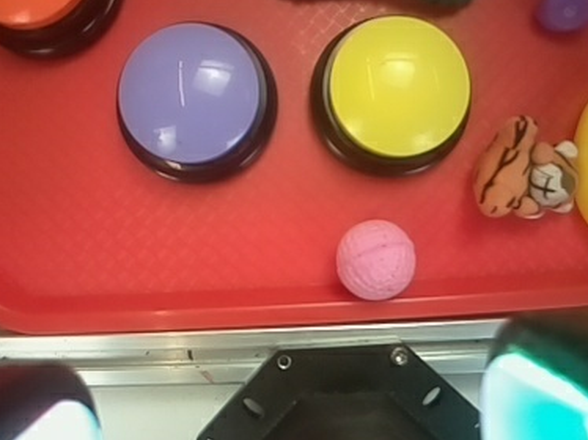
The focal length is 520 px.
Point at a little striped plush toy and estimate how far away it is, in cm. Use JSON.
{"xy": [519, 168], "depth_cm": 26.3}
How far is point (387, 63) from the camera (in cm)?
25.6
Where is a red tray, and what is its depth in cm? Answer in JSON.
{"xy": [60, 252], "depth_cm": 28.3}
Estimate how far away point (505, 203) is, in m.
0.255
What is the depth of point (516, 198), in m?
0.264
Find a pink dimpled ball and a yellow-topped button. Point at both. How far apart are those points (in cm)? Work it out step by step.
Pink dimpled ball: at (374, 258), depth ≈ 25.6 cm
Yellow-topped button: at (390, 91), depth ≈ 25.6 cm
Difference across the image ≈ 8.3 cm
Depth difference = 25.6 - 25.6 = 0.0 cm
Total distance = sqrt(difference across the image^2 + depth difference^2) = sqrt(8.3^2 + 0.0^2) = 8.3 cm
